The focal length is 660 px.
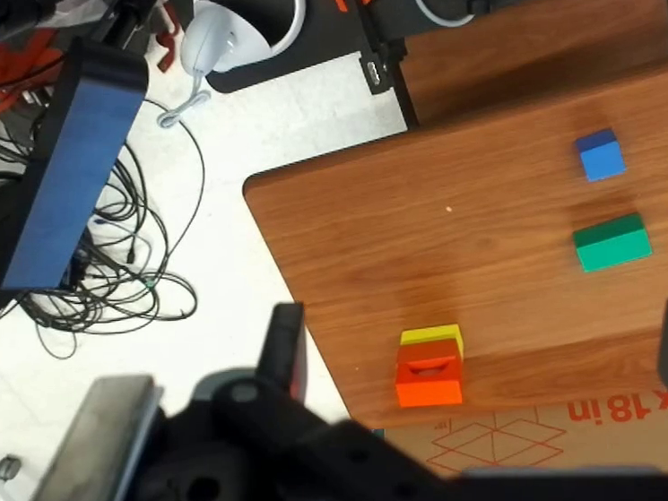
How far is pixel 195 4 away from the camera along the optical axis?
560mm

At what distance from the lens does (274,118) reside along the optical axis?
4.753 feet

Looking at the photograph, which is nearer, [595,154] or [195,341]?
[595,154]

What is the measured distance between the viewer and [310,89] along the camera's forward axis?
1393 millimetres

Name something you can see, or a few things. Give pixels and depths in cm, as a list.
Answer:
- green block (614, 246): 57.4 cm
- orange-red slab (420, 350): 68.7 cm

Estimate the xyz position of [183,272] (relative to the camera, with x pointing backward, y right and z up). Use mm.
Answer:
(-1747, -391, -56)

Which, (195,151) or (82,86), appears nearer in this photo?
(82,86)

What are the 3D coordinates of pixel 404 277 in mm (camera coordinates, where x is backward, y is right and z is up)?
(-675, 73, -28)

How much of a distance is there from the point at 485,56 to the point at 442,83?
5.2 cm

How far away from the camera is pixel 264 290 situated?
1.732 meters

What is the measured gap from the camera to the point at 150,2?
56.8 cm

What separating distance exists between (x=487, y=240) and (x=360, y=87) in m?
0.808

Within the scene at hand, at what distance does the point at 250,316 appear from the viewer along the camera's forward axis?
5.882 feet

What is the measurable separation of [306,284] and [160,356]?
4.441 ft

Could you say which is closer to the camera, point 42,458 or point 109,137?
point 109,137

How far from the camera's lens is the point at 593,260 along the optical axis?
585 millimetres

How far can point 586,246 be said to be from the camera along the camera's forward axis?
584 millimetres

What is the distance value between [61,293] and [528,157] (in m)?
1.584
